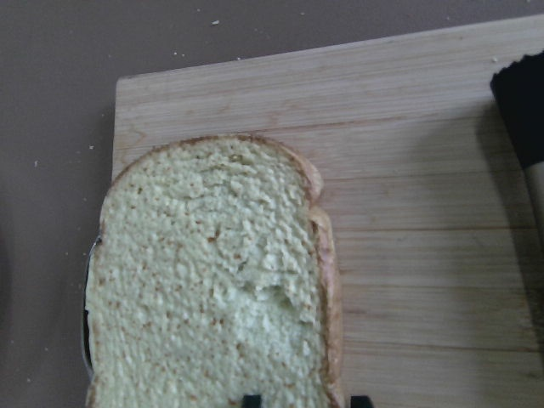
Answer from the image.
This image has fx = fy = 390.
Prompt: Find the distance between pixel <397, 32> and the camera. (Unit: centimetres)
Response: 19.1

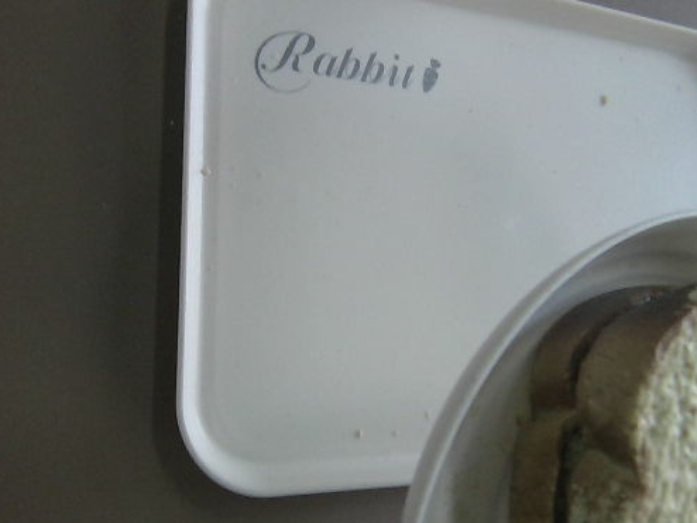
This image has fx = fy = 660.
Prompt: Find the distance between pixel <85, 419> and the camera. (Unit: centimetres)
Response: 23.3

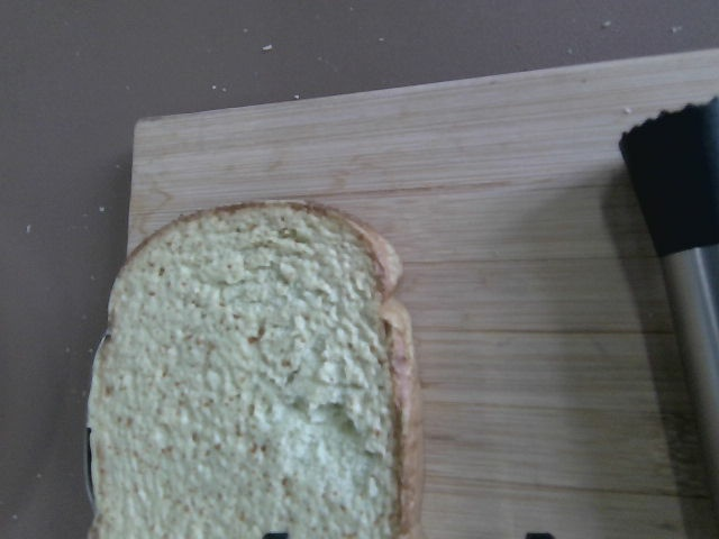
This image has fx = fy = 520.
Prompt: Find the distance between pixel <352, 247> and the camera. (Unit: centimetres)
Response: 17.0

